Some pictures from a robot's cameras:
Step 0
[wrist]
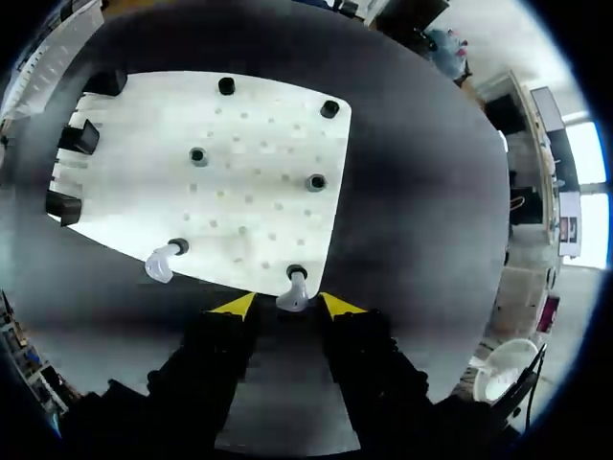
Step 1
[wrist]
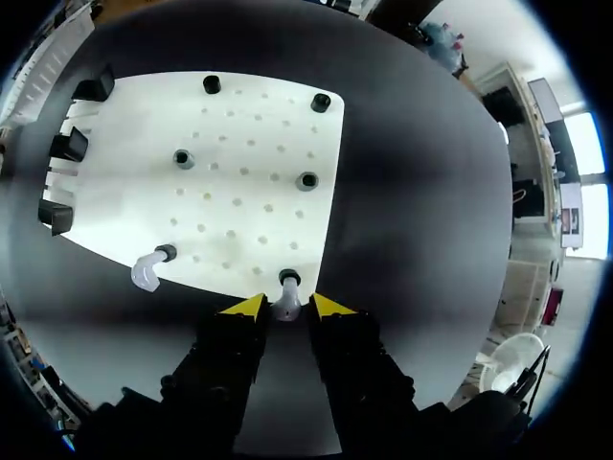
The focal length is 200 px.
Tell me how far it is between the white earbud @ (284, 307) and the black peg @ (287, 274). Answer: It's about 3 centimeters.
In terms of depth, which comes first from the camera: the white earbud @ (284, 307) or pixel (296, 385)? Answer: The white earbud @ (284, 307).
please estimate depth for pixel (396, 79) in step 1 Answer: It's 16 centimeters away.
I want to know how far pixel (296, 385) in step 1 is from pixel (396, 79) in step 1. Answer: roughly 31 centimeters
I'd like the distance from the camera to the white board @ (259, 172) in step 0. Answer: About 13 centimeters.
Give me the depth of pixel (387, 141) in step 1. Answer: 15 centimeters.
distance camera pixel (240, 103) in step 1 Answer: Roughly 12 centimeters.
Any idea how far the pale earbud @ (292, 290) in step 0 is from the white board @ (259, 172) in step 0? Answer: ~8 centimeters
